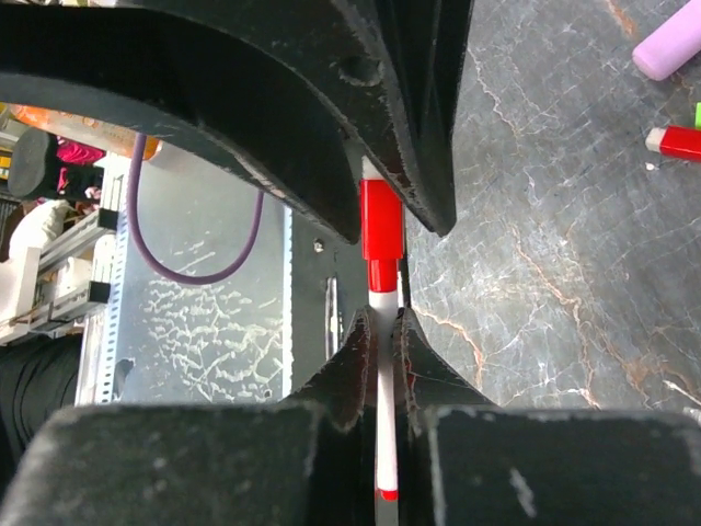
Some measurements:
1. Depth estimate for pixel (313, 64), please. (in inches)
3.4 in.
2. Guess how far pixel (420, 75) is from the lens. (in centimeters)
10.3 cm.
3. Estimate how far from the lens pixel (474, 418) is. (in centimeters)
3.3 cm.
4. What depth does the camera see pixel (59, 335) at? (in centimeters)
87.3 cm.
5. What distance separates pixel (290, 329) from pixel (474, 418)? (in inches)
14.8 in.
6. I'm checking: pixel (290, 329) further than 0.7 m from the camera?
No.
